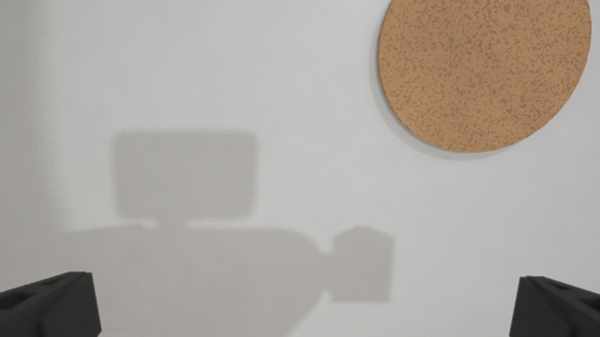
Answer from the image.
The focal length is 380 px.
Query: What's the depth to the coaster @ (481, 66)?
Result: about 174 millimetres
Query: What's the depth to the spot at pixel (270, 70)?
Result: about 179 millimetres
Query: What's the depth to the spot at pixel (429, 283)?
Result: about 209 millimetres
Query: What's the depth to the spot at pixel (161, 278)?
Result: about 210 millimetres
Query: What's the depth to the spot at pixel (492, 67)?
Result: about 174 millimetres
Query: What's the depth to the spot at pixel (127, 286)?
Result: about 212 millimetres
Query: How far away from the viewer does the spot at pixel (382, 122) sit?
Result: about 185 millimetres
